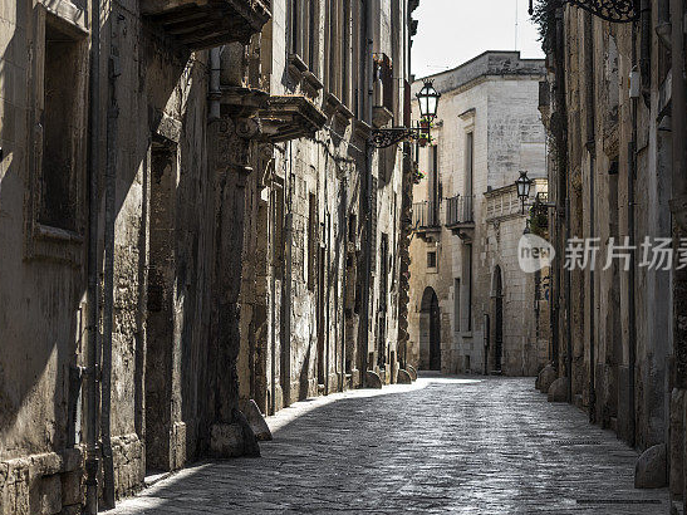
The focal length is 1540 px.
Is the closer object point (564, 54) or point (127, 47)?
point (127, 47)

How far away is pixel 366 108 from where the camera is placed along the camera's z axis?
2977 cm

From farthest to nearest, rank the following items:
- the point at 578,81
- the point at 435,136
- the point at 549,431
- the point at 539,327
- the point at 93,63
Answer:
the point at 435,136 > the point at 539,327 > the point at 578,81 > the point at 549,431 > the point at 93,63

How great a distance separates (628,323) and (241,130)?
470cm

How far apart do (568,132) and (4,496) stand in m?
19.3

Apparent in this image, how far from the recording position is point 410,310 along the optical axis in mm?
54892

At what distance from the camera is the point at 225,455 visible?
1429 centimetres

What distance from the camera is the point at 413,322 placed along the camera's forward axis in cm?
5518

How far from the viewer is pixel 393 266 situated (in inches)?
1389

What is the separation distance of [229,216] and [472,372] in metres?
36.4

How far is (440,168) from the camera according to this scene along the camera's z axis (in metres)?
55.8

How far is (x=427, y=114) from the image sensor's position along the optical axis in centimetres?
3123

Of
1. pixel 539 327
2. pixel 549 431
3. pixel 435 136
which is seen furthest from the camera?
pixel 435 136

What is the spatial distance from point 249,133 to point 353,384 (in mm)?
14969

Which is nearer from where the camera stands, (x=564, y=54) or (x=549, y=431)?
(x=549, y=431)

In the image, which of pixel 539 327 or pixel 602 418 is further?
pixel 539 327

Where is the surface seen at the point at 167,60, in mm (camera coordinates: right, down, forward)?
(-1449, -1620, 12681)

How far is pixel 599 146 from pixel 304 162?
5.08 m

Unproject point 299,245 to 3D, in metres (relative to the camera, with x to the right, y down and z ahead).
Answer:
(-0.65, -0.18, 22.94)

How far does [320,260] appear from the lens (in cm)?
2516

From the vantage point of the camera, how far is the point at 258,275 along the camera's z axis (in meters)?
19.4

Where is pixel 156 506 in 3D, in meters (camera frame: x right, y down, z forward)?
(-1.30, 1.73, 10.68)

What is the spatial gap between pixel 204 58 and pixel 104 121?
3758mm
